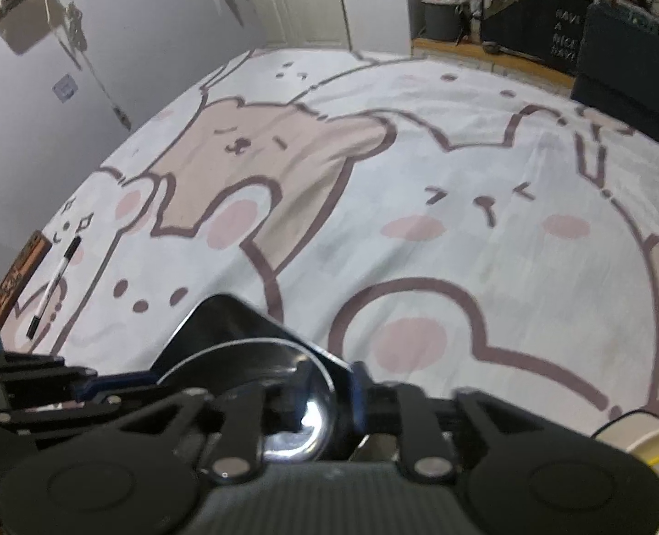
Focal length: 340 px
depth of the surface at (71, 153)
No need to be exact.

0.64 m.

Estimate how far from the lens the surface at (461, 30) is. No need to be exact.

1.58 m.

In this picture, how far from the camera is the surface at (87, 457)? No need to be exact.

0.05 m.

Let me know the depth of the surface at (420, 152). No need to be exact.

0.33 m.

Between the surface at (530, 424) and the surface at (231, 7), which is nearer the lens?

The surface at (530, 424).

